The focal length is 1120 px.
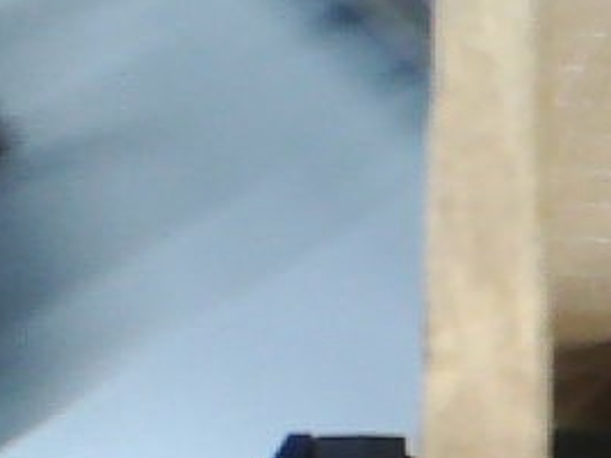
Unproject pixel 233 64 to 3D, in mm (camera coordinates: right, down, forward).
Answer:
(-78, -180, 1247)

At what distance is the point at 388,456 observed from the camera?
0.338 feet

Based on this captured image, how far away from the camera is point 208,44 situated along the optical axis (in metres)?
1.259

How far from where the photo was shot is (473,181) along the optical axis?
0.085 meters

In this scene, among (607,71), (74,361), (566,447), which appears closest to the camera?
(566,447)

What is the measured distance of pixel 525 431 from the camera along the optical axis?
3.19 inches

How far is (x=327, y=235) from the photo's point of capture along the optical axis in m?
1.173

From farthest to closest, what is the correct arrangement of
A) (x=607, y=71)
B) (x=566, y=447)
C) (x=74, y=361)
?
(x=74, y=361)
(x=607, y=71)
(x=566, y=447)

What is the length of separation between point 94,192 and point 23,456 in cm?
27.4

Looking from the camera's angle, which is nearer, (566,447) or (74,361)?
(566,447)

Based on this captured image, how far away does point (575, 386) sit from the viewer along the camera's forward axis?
25.3cm

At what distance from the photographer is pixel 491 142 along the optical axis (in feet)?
0.279

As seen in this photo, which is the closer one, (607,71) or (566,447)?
(566,447)

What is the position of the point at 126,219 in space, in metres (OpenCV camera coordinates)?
(-0.180, -0.010, 1.178)

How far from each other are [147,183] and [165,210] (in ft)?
0.128

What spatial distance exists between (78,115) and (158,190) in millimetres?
141

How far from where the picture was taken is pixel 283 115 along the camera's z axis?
122.9cm

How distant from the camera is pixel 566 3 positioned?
0.871 ft

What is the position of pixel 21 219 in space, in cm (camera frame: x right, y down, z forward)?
(-29.0, -1.0, 121.5)

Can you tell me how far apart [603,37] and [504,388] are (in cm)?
19.5

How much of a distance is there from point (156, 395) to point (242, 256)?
6.28 inches
